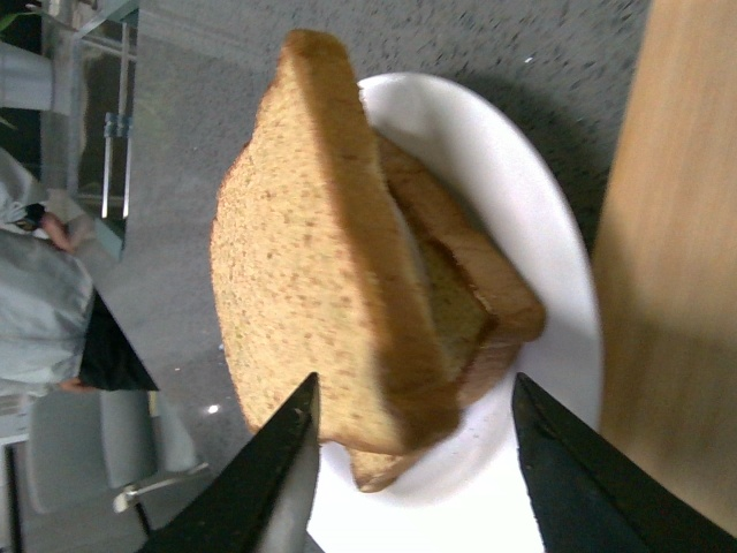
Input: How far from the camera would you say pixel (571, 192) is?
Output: 13.5 centimeters
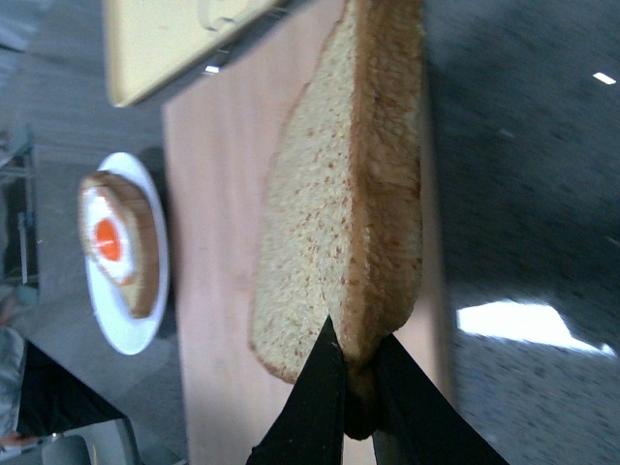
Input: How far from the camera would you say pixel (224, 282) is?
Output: 28.8 centimeters
